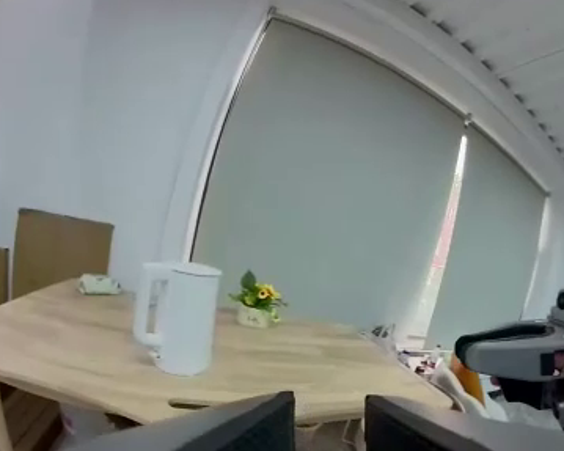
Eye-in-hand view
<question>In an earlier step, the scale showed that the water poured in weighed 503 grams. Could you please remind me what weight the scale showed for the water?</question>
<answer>The scale showed 503 grams.</answer>
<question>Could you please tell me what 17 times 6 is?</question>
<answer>It is 102.</answer>
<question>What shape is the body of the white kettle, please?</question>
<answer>Its body is roughly cylindrical, narrowing slightly toward the top.</answer>
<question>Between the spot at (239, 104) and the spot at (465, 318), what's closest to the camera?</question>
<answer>the spot at (239, 104)</answer>
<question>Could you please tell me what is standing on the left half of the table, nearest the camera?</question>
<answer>A white electric kettle.</answer>
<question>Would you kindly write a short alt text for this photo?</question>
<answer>A wooden table with a few household items stands in front of windows with their blinds drawn.</answer>
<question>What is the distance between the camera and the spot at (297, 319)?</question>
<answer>1.07 m</answer>
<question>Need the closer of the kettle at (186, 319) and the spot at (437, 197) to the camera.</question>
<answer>the kettle at (186, 319)</answer>
